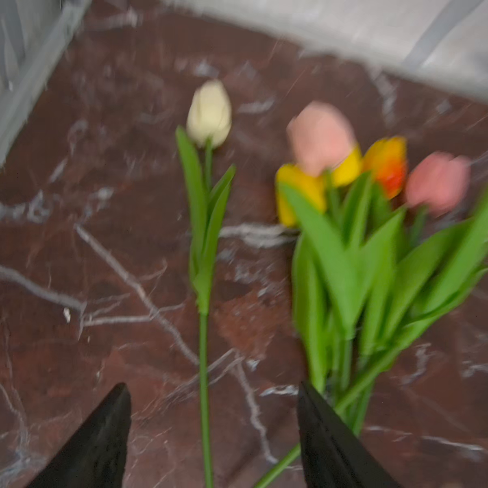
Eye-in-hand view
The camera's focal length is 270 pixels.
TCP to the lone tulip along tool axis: 167mm
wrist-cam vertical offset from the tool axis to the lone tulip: up by 76mm
